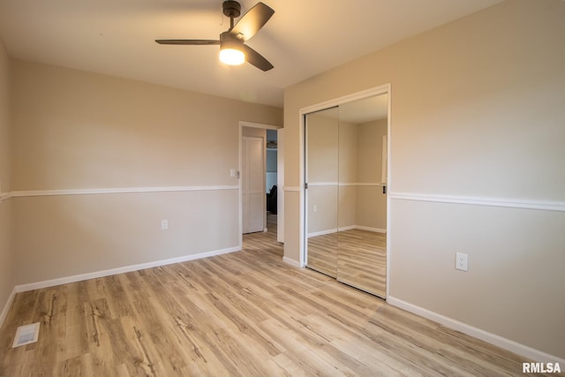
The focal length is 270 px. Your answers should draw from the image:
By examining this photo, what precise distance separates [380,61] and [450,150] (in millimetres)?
1047

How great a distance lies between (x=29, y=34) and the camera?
222cm

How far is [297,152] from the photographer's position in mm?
3410

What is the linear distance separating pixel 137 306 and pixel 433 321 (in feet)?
8.21

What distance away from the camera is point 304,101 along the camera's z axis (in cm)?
329

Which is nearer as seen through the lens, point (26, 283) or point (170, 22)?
point (170, 22)

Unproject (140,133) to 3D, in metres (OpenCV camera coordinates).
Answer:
(-1.76, -0.68, 3.32)

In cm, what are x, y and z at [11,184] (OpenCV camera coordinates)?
(-264, -3, 260)

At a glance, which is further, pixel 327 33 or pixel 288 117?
pixel 288 117

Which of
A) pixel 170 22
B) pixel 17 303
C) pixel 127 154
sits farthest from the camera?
pixel 127 154

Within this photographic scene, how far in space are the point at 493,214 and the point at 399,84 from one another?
4.14ft

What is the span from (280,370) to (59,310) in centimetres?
206

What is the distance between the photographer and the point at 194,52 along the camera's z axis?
98.8 inches

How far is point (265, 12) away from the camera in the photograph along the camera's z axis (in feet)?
5.03

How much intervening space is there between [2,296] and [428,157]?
3.62 m

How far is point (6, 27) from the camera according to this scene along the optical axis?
6.91ft

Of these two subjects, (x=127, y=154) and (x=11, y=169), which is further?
(x=127, y=154)

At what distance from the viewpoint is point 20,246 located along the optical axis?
8.80ft

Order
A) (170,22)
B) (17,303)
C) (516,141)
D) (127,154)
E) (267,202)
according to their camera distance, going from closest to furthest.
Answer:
(516,141) < (170,22) < (17,303) < (127,154) < (267,202)

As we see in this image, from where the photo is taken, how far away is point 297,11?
1.89m

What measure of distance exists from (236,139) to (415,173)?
2.70m

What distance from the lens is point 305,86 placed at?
3.27m

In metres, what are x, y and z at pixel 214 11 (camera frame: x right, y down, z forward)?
(-0.48, -1.26, 1.90)
